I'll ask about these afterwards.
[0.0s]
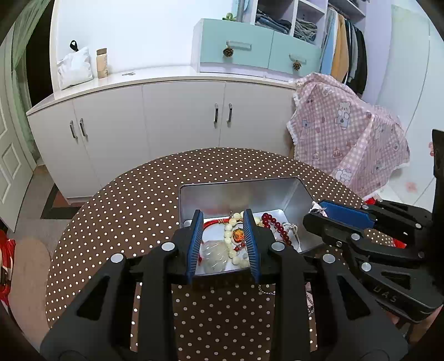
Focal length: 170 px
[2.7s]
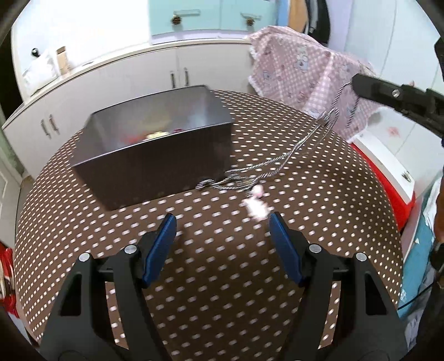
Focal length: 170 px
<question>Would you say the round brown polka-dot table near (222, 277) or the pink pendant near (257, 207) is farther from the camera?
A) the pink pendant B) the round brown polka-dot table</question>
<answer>A</answer>
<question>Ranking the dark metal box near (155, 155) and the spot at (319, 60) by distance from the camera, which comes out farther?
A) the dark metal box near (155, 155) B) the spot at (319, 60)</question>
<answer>B</answer>
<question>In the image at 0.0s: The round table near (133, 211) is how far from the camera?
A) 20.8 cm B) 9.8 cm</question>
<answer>A</answer>
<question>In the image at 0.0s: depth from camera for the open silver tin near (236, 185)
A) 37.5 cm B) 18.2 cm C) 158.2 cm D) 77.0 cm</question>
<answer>B</answer>
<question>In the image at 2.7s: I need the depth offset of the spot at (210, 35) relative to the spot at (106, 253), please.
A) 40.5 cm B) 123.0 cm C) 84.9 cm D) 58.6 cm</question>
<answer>D</answer>
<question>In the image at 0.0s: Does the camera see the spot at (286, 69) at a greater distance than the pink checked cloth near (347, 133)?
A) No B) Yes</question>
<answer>B</answer>
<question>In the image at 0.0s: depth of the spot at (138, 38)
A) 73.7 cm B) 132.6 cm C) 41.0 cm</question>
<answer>A</answer>
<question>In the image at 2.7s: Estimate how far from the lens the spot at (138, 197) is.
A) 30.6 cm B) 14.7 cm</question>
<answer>B</answer>
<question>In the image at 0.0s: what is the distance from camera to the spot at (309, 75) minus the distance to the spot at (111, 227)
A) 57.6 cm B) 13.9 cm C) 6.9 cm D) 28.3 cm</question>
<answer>A</answer>
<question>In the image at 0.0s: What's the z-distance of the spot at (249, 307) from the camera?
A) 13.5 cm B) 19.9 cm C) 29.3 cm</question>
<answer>A</answer>
